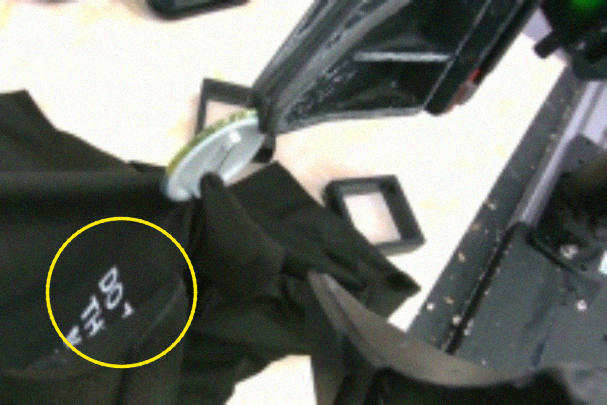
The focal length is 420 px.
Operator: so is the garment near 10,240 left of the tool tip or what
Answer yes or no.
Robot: Yes
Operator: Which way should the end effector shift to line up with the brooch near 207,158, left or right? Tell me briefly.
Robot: Easy: left.
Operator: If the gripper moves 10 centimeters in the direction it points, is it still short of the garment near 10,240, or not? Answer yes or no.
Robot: No
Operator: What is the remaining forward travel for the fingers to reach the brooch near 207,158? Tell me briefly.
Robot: Approximately 2.8 centimeters.
